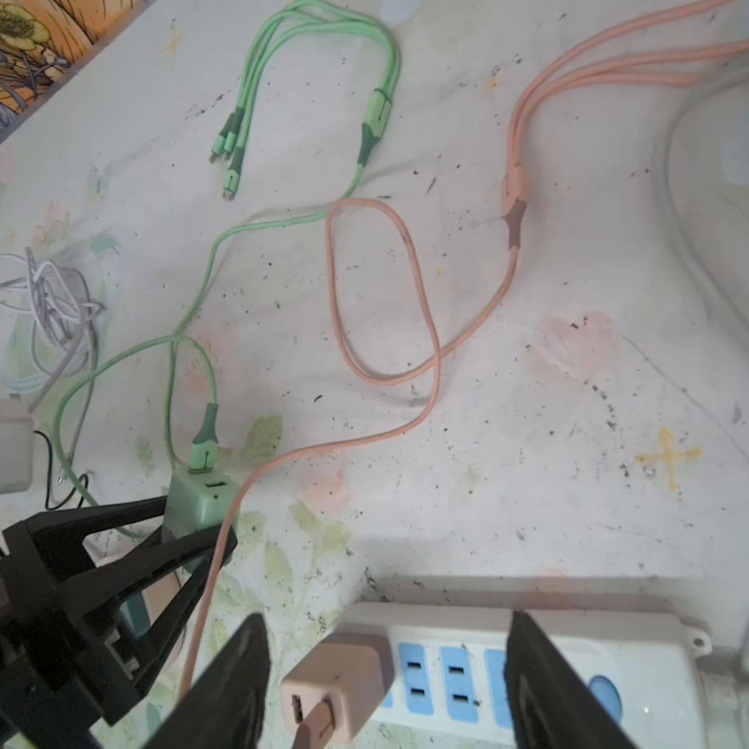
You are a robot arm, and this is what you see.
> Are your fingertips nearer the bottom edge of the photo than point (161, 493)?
Yes.
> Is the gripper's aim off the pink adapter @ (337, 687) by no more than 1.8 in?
No.
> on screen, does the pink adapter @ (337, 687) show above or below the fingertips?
The pink adapter @ (337, 687) appears below the fingertips in the image.
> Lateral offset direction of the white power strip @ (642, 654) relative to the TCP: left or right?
Right, no doubt.
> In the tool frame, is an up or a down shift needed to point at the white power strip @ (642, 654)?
Shift down.
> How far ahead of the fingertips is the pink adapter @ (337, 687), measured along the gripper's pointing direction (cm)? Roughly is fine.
The pink adapter @ (337, 687): 6 cm.
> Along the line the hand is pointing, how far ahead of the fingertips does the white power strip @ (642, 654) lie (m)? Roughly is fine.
Roughly 0.05 m.
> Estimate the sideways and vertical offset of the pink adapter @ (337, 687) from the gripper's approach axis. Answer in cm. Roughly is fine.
It's 2 cm to the left and 11 cm down in the gripper's frame.
